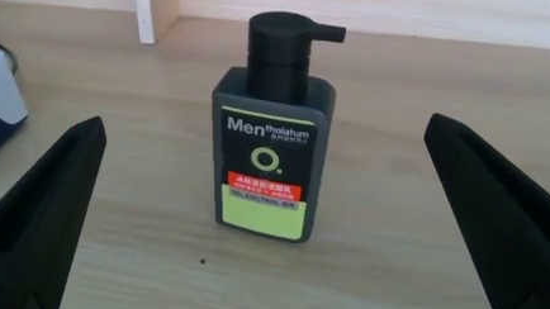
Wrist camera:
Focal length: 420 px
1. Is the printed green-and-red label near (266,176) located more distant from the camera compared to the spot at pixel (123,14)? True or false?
false
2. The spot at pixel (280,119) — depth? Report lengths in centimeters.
Looks like 21.7 cm.
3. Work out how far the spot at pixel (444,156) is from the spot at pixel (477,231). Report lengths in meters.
Approximately 0.024 m.
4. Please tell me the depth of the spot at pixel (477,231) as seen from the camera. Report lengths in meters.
0.104 m, roughly.
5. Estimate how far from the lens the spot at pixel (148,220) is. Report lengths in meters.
Its depth is about 0.280 m.
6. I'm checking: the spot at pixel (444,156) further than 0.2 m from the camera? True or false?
false
